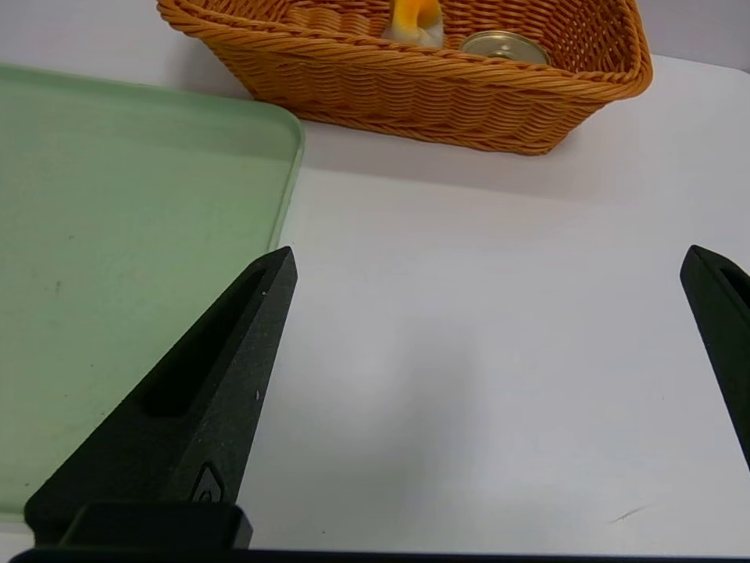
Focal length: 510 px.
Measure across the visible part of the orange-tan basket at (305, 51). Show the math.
True span ≈ 26.1 cm
Opposite edges: (237, 77), (651, 77)
Apparent span = 651 - 237 = 414 px
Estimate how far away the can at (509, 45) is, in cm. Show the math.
True span ≈ 6.0 cm
Opposite edges: (465, 39), (545, 51)
Apparent span = √((545 - 465)² + (51 - 39)²) = 81 px
Distance = focal length × true span / apparent span = 510 × 6.0 / 81 = 37.8 cm
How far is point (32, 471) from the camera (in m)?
0.218
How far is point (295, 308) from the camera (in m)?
0.284
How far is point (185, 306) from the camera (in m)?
0.273
